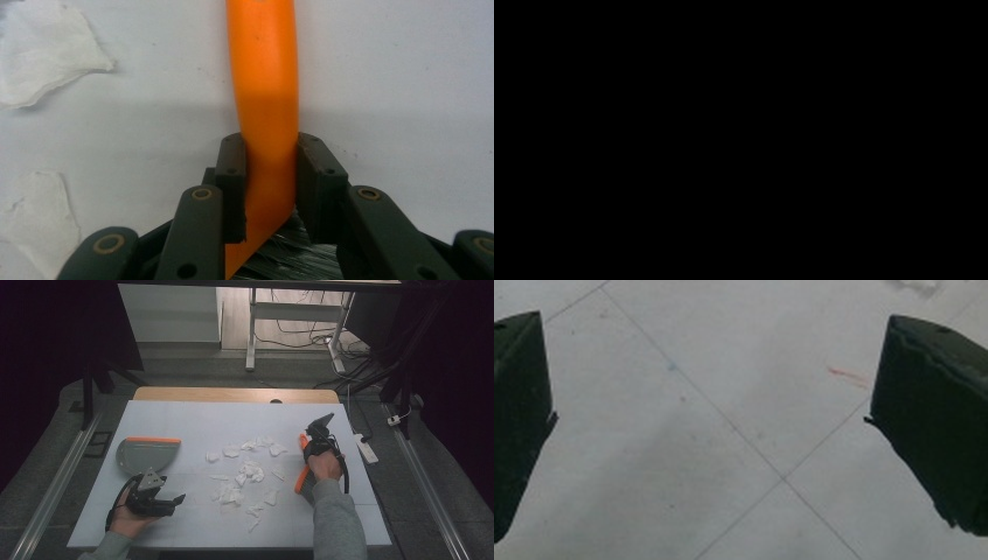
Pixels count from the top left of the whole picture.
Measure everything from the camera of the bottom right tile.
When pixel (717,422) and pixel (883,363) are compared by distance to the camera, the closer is pixel (883,363).
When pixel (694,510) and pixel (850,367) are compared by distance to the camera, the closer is pixel (694,510).
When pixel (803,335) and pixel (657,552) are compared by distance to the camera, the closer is pixel (657,552).
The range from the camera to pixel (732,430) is 14 cm.
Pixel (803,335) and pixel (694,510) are 7 cm apart.
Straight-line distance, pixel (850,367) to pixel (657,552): 9 cm.
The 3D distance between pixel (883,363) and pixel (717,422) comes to 6 cm.
